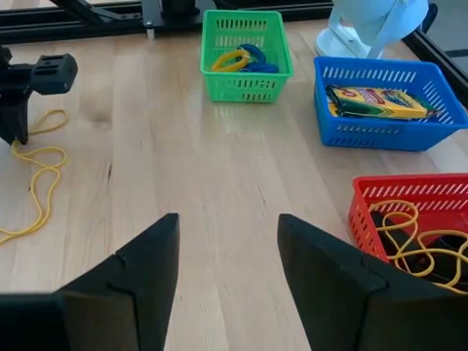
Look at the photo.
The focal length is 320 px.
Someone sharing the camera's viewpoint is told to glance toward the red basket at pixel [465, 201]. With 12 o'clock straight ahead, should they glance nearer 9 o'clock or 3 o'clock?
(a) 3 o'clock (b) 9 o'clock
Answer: a
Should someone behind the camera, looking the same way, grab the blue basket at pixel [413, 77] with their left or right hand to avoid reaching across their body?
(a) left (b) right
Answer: b
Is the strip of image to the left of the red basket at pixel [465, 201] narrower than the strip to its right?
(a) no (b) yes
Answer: a
